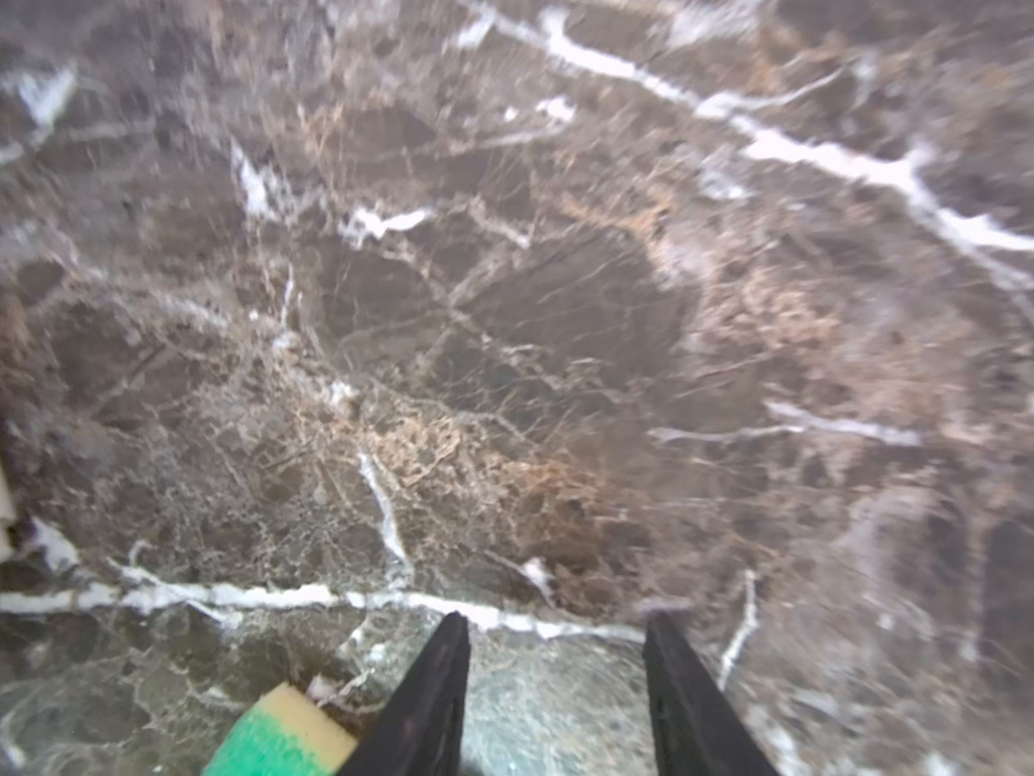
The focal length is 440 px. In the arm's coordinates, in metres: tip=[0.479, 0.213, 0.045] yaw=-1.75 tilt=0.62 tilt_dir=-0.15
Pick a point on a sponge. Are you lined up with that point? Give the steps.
Sponge: pixel (284, 739)
Where the gripper would land, going straight down: (558, 590)
Error right in the image ≈ -0.074 m
Error up in the image ≈ -0.034 m
Image right, in the arm's axes = (cos(yaw), sin(yaw)) = (cos(-1.75), sin(-1.75)) = (-0.178, -0.984)
Image up, in the arm's axes = (-sin(yaw), cos(yaw)) = (0.984, -0.178)
Move = error right × image right + error up × image up = -0.074 × (-0.178, -0.984) + (-0.034) × (0.984, -0.178) = (-0.020, 0.079) m
New position = tip + move = (0.479, 0.213) + (-0.020, 0.079) = (0.459, 0.292) m
Distance to move = √((-0.020)² + 0.079²) = 0.081 m
Lined up (within 0.02 m)? 0.081 ≥ 0.02, so no
